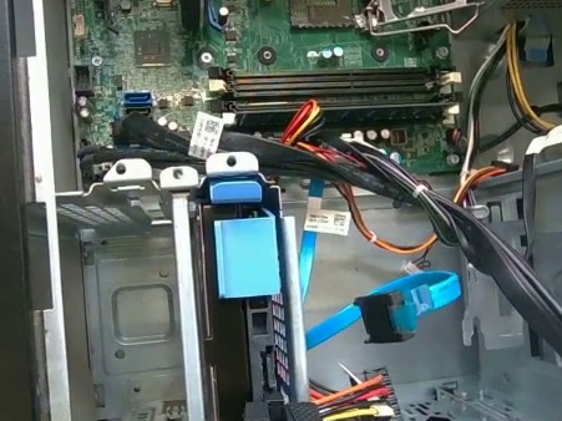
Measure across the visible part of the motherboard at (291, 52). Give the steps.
Physical size: about 24.2 cm
Opposite edges: (72, 52), (450, 52)
Apparent size = 450 - 72 = 378 px
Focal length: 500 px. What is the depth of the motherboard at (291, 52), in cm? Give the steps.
Distance = focal length * physical size / apparent size = 500 * 24.2 / 378 = 32.0 cm
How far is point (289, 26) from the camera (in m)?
0.316
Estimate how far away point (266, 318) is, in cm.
17.0
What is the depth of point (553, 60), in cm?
34.9
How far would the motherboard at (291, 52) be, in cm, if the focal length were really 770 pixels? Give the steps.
Distance = focal length * physical size / apparent size = 770 * 24.2 / 378 = 49.3 cm
